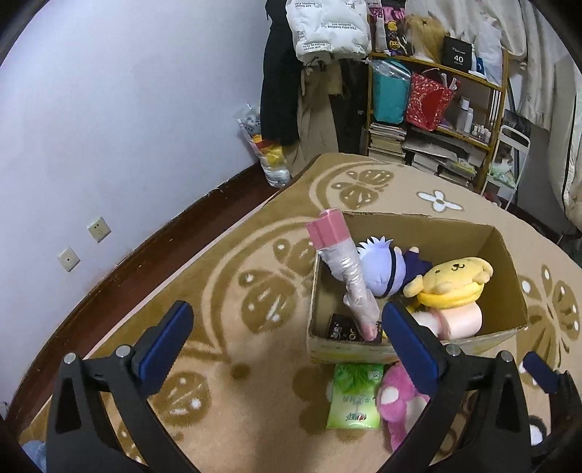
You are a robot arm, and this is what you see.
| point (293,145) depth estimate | 111.3 cm |
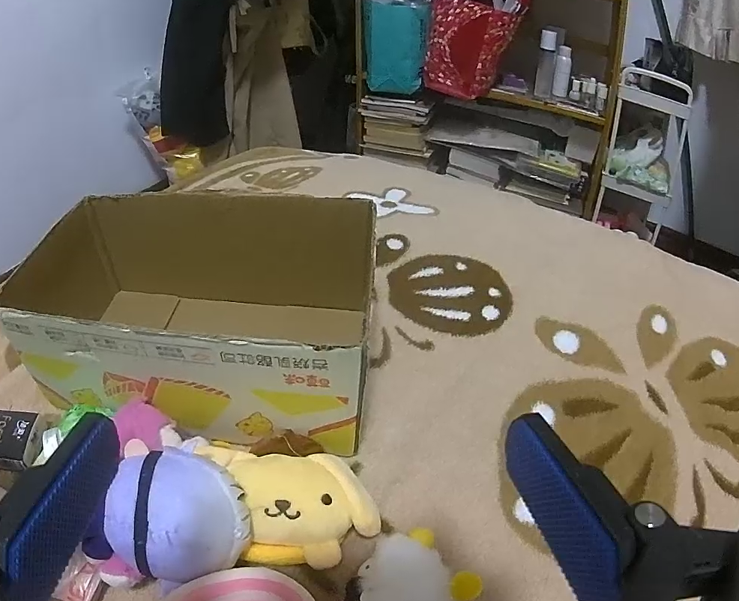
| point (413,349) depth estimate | 37.7 cm |
